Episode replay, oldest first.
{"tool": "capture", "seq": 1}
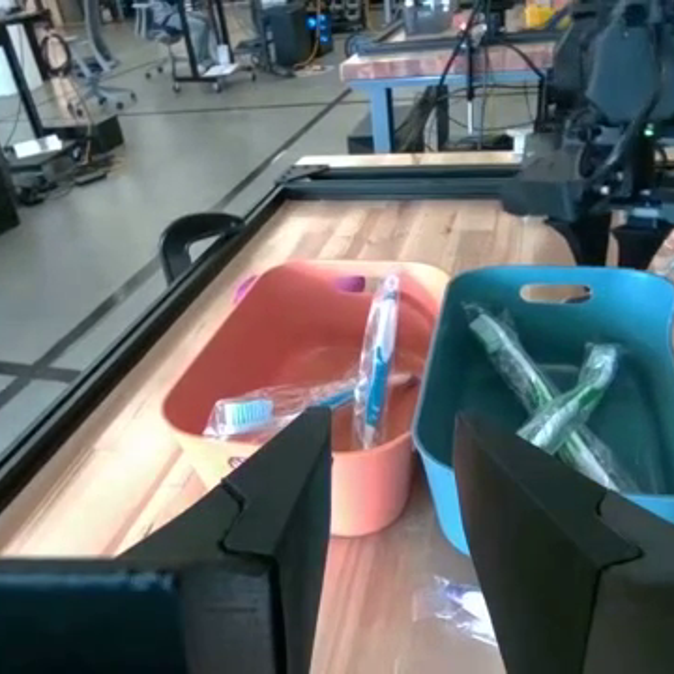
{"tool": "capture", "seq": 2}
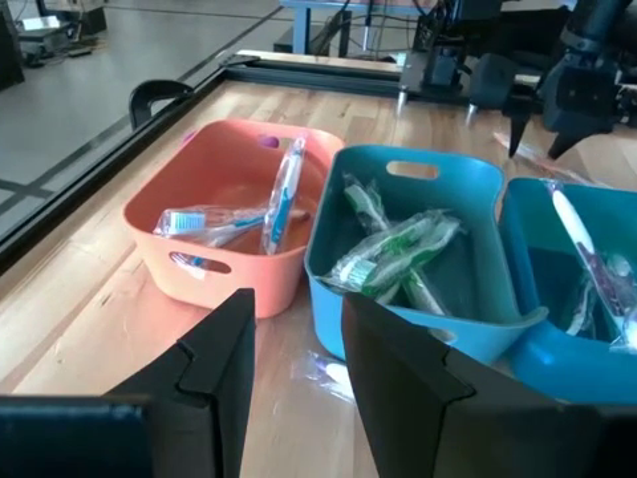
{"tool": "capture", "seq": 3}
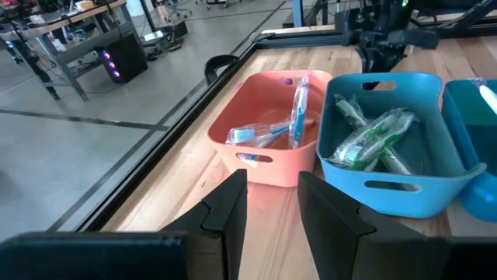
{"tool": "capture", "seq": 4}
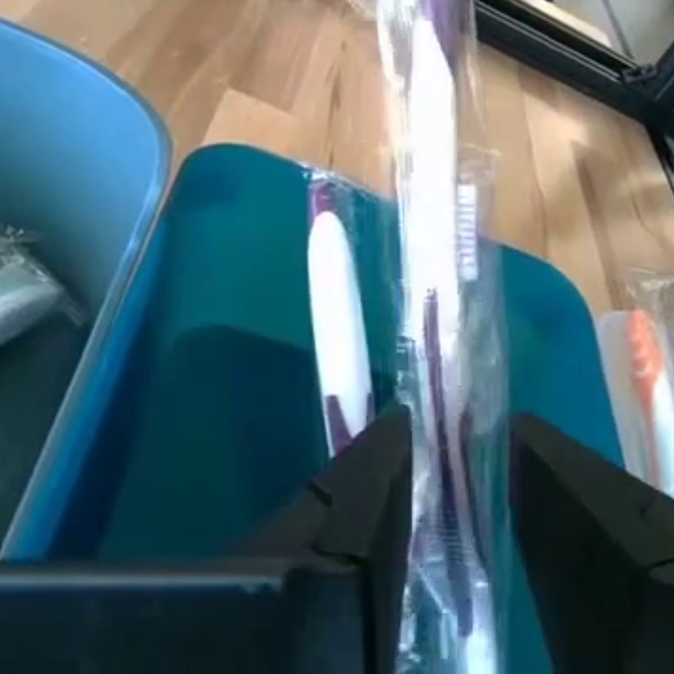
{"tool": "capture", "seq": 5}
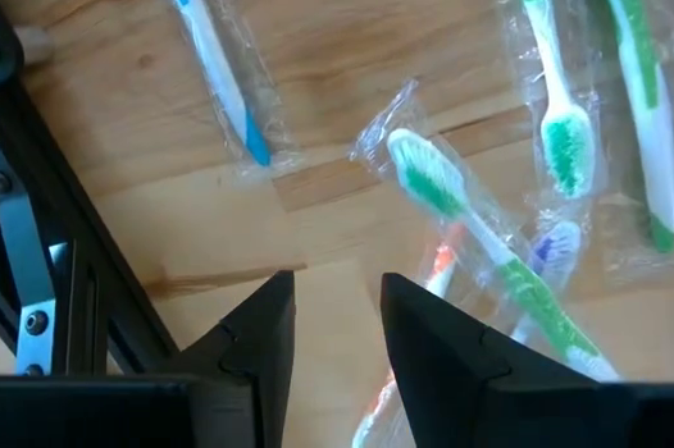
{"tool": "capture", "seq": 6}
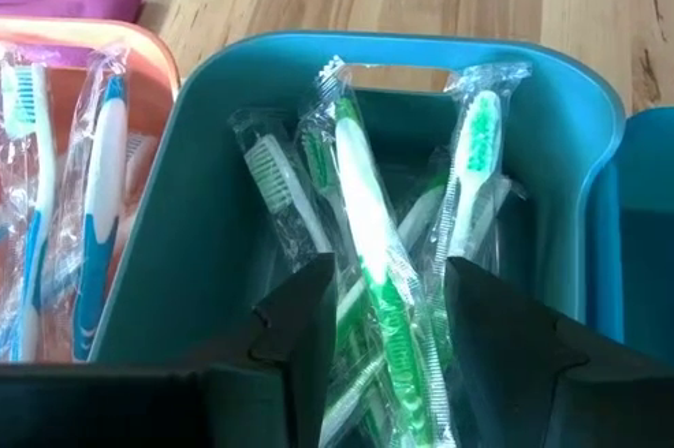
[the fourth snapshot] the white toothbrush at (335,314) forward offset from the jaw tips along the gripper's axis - 57 millimeters
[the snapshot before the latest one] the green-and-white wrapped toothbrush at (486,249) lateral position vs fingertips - right by 60 millimeters
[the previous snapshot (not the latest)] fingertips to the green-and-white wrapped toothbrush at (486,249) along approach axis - 45 millimeters
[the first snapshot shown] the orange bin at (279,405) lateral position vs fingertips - left by 45 millimeters
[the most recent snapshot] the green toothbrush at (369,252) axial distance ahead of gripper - 36 millimeters
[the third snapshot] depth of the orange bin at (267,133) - 351 millimeters
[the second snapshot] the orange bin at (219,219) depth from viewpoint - 347 millimeters
